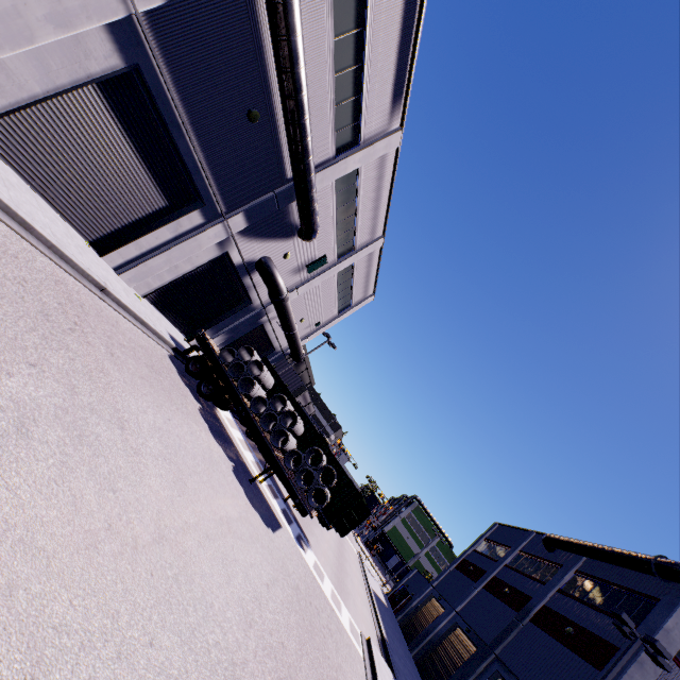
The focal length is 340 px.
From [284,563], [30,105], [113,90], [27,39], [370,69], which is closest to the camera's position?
[27,39]

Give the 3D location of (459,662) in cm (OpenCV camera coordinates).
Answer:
(834, 2251, 2373)

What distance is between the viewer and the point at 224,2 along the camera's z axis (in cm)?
938

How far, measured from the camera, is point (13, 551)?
11.1 ft

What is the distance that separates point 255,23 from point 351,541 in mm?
53656

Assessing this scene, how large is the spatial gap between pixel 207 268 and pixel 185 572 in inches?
555

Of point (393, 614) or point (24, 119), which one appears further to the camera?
point (393, 614)

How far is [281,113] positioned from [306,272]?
10.3 metres

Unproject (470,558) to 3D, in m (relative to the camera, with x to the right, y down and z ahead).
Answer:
(13.78, 23.12, 36.00)

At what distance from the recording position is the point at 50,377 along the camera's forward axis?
5734 mm

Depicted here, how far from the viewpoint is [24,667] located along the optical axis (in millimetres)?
2865

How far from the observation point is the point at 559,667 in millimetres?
17609

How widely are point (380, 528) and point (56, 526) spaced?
279ft

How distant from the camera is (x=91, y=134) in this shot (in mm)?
10078

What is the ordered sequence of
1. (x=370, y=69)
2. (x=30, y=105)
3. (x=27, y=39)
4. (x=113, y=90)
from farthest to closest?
1. (x=370, y=69)
2. (x=113, y=90)
3. (x=30, y=105)
4. (x=27, y=39)

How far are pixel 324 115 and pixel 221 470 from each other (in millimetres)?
14320

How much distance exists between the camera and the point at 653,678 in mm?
14883

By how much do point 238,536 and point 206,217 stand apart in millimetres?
12045

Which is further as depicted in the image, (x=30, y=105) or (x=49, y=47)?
(x=30, y=105)

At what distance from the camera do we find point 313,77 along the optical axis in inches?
493

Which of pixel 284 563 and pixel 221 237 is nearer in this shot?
pixel 284 563

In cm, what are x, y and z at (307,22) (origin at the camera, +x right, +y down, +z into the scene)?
(-105, -1027, 1101)

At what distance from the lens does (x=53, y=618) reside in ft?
10.9
